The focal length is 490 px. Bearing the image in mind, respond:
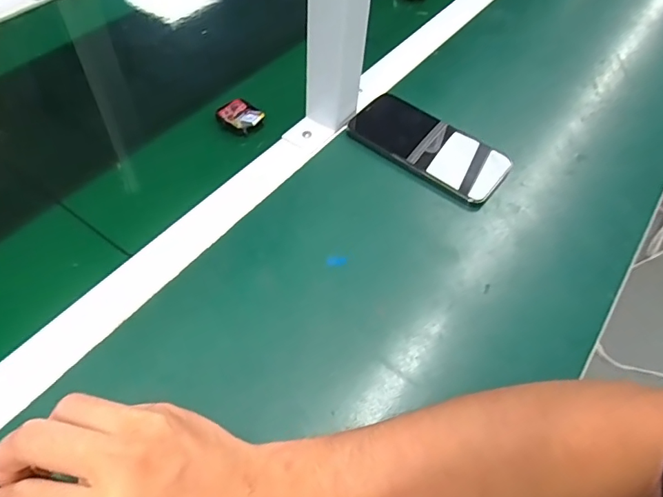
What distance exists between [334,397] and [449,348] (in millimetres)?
97

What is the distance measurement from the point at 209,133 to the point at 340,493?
37.1cm

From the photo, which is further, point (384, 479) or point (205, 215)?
point (205, 215)

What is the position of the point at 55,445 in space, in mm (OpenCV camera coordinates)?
(-121, 87, 217)

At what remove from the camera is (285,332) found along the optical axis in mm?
381

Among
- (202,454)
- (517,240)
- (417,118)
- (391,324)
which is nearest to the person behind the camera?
(202,454)

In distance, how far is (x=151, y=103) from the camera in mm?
786

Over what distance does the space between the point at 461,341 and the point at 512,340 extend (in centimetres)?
4.1

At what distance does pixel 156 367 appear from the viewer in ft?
1.18

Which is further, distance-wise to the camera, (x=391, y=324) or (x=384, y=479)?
(x=391, y=324)

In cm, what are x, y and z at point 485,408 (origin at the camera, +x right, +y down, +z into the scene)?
(8.9, 9.3, 28.6)

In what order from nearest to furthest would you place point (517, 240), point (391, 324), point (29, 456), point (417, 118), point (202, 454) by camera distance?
point (29, 456), point (202, 454), point (391, 324), point (517, 240), point (417, 118)

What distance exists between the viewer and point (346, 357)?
37.4cm

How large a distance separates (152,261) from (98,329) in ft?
0.22

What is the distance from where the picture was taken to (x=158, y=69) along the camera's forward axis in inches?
29.74

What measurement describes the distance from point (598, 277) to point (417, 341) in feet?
0.59

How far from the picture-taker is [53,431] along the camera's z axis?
0.728 ft

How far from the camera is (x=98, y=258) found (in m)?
0.41

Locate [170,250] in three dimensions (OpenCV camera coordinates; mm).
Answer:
(-133, 1, 407)

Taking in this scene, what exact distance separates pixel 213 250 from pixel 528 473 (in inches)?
11.04

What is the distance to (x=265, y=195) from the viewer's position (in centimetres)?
45.4

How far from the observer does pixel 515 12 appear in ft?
2.29

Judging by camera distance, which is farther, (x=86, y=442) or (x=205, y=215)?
(x=205, y=215)
